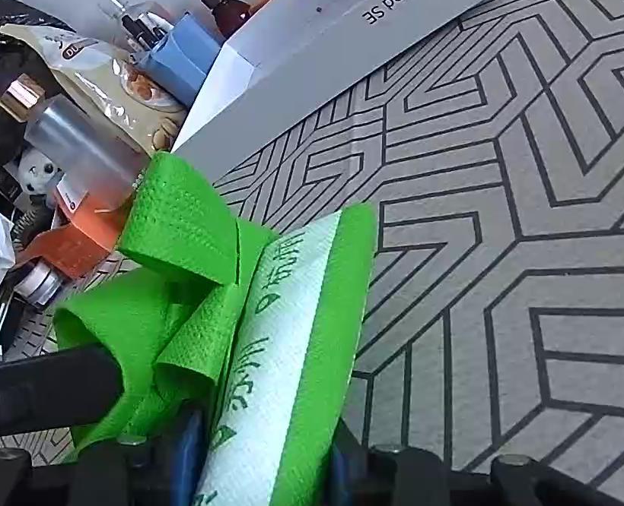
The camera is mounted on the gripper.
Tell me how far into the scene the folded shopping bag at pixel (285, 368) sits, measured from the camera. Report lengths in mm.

124

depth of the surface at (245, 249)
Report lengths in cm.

15.2

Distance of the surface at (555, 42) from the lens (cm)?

22.4

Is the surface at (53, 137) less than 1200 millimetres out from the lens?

yes

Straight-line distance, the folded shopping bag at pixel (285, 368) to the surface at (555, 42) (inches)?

7.6

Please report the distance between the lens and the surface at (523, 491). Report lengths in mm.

78

